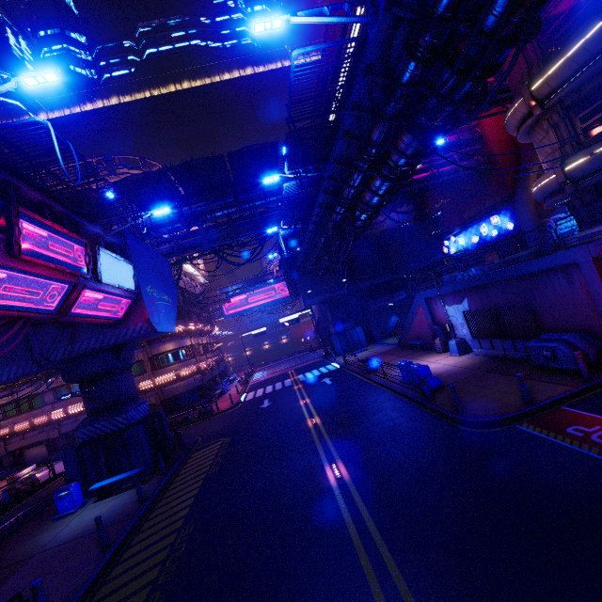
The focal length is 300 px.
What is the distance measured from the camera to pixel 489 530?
249 inches

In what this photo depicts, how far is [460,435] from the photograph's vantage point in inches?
410

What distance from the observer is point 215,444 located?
18625 millimetres

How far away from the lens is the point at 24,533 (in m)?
13.9

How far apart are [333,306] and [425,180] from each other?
1758 centimetres

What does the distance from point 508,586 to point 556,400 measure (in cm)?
750

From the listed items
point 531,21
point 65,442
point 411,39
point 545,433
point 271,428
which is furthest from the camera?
point 65,442

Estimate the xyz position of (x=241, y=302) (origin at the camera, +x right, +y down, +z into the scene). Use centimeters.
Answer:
(-1128, 27, 5684)

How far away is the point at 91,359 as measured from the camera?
1703 centimetres

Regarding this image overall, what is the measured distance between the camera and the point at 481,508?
6973 millimetres

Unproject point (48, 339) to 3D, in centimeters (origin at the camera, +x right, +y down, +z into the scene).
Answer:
(-1353, 204, 1612)

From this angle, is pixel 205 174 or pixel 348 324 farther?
pixel 348 324

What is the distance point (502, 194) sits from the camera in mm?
29609

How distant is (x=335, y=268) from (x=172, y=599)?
34.1 meters

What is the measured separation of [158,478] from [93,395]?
227 inches

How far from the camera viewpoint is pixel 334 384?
2427 centimetres

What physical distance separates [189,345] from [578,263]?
3370 centimetres

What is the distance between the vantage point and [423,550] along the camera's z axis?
6359mm

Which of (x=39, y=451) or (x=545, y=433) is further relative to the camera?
(x=39, y=451)

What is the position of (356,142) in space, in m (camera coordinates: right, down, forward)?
(2.32, -6.57, 12.48)

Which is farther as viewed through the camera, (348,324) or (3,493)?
(348,324)

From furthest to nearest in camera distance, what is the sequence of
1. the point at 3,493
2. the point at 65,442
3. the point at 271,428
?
the point at 65,442 → the point at 3,493 → the point at 271,428

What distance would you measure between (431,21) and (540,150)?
634 inches
